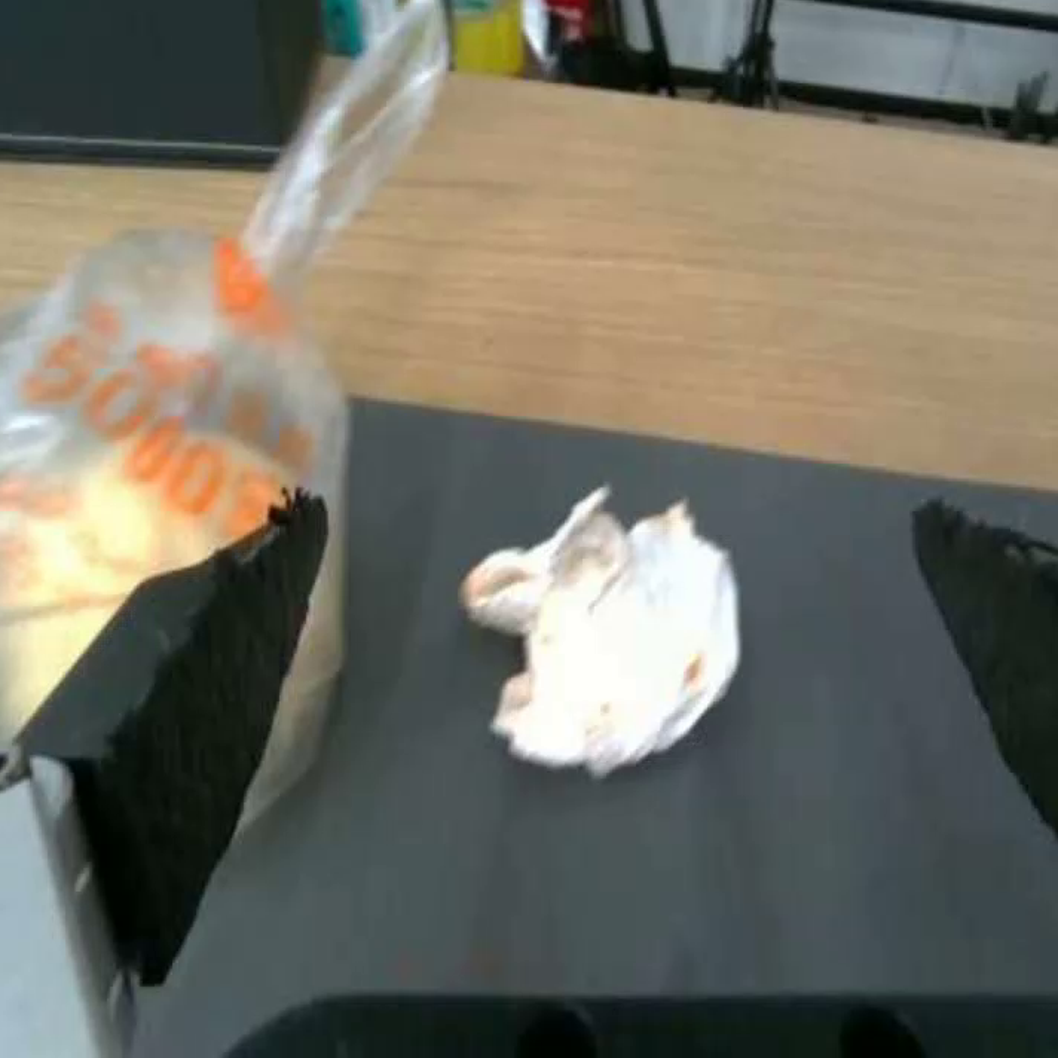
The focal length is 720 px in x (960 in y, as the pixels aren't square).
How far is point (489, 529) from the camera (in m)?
0.223
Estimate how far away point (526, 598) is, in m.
0.171
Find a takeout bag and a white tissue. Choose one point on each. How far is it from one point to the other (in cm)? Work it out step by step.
Takeout bag: pixel (112, 428), depth ~ 14.3 cm
White tissue: pixel (626, 617), depth ~ 16.9 cm
Difference across the image ~ 10.9 cm
Depth difference = 16.9 - 14.3 = 2.6 cm
Distance = sqrt(difference across the image**2 + depth difference**2) = sqrt(10.9**2 + 2.6**2) = 11.2 cm
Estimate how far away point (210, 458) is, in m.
0.154
